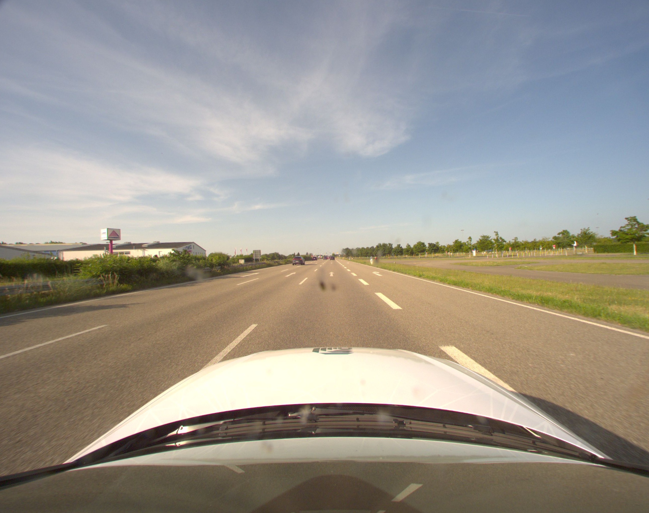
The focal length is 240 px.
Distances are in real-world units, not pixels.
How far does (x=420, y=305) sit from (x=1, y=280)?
43.6ft

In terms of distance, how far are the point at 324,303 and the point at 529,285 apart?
9910 mm

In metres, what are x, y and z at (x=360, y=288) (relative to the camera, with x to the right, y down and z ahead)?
(1.47, 1.54, 11.47)

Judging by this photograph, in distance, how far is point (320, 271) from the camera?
953 inches

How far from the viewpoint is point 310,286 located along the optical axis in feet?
40.2

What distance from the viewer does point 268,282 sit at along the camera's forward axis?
14522 mm

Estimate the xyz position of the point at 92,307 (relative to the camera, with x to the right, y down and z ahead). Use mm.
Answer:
(-7577, 1644, 7768)

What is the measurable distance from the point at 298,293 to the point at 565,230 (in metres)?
62.2

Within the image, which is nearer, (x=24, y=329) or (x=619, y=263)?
(x=24, y=329)

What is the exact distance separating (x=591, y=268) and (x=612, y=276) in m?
7.52

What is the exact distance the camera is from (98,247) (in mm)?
76362

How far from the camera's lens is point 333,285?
12813 mm

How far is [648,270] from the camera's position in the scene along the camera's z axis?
20.2 meters

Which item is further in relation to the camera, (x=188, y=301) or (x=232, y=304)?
(x=188, y=301)

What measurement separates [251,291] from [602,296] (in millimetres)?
12922

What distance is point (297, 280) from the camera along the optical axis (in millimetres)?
15709

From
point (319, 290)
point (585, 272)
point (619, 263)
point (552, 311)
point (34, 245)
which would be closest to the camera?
point (552, 311)

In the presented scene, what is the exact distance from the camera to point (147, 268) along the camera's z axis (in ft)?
44.0

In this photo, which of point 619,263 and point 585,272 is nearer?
point 585,272

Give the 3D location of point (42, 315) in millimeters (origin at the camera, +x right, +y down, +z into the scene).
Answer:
(-7777, 1624, 6601)

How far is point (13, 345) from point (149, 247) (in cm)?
8778

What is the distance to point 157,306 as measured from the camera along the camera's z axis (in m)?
7.53

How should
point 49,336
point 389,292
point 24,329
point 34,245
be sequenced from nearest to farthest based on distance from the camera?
point 49,336
point 24,329
point 389,292
point 34,245
